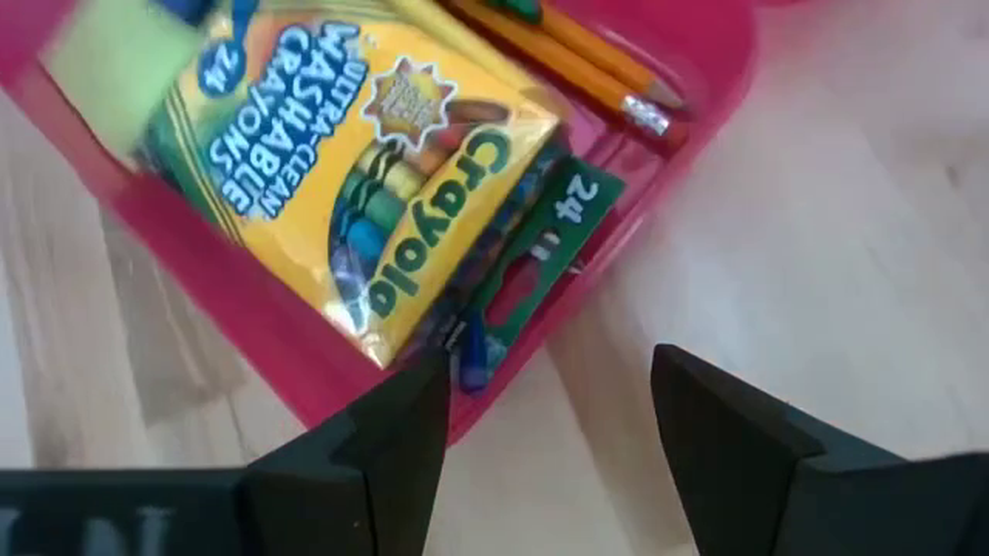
- How far does the arm still need to advance before the fingertips are even with the yellow-green crayon box at (x=371, y=170)? Round it.
- The forward offset of the yellow-green crayon box at (x=371, y=170) from the gripper's fingertips along the approach axis is 3 centimeters.
- gripper to the yellow-green crayon box at (x=371, y=170): go left or go right?
- To bring the tool in line with the yellow-green crayon box at (x=371, y=170), nudge it left.
- The yellow-green crayon box at (x=371, y=170) relative to the end effector axis, up/down, as seen from the wrist camera? Round it.
- The vertical component of the yellow-green crayon box at (x=371, y=170)'s offset from the gripper axis, in the wrist image, is 4 centimeters up.
